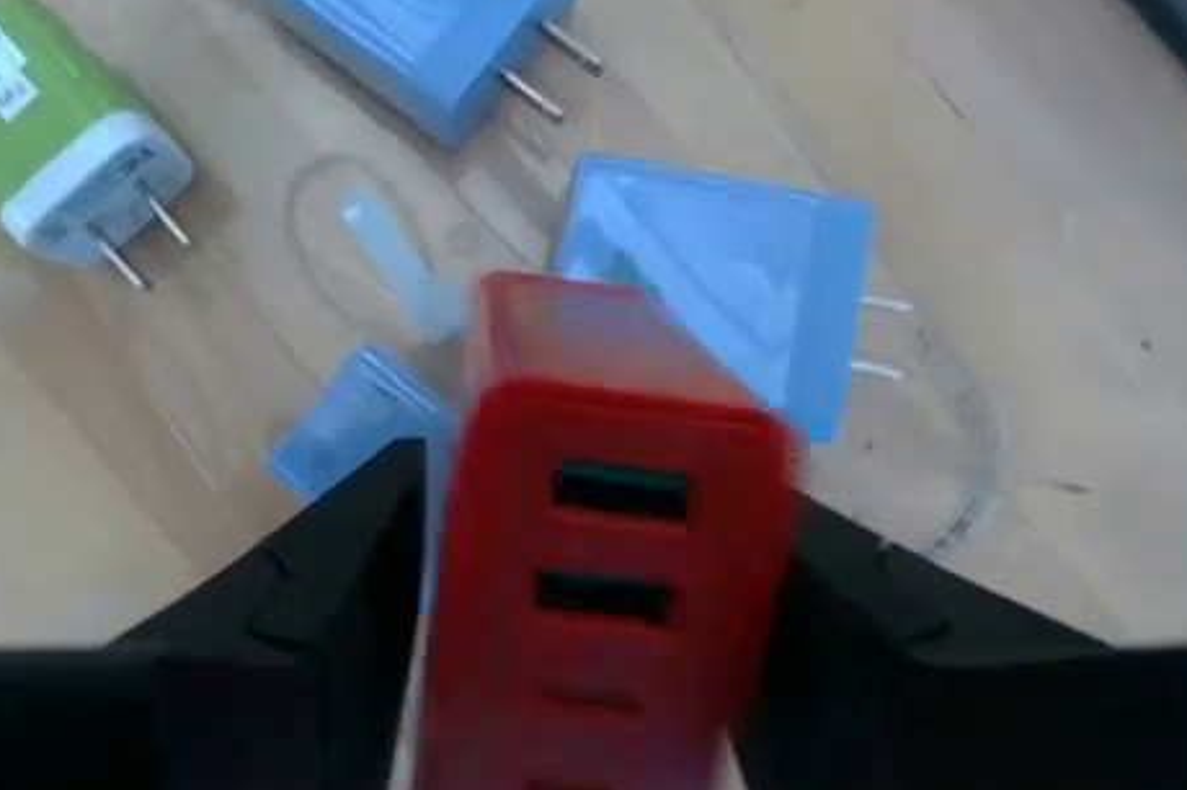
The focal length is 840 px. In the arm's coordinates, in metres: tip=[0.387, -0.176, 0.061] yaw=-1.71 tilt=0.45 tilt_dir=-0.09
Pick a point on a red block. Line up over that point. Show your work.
Red block: at (625, 502)
Going straight down, the gripper lands at: (558, 473)
Error right in the picture ≈ 0.003 m
Error up in the picture ≈ 0.000 m
Picture right, in the arm's axes = (cos(yaw), sin(yaw)) = (cos(-1.71), sin(-1.71)) = (-0.139, -0.990)
Picture up, in the arm's axes = (-sin(yaw), cos(yaw)) = (0.990, -0.139)
Move = error right · picture right + error up · picture up = 0.003 · (-0.139, -0.990) + 0.000 · (0.990, -0.139) = (0.000, -0.003) m
New position = tip + move = (0.387, -0.176) + (0.000, -0.003) = (0.387, -0.179) m
Distance to move = √(0.000² + (-0.003)²) = 0.003 m
Lined up before moving (within 0.02 m)? 0.003 < 0.02, so yes
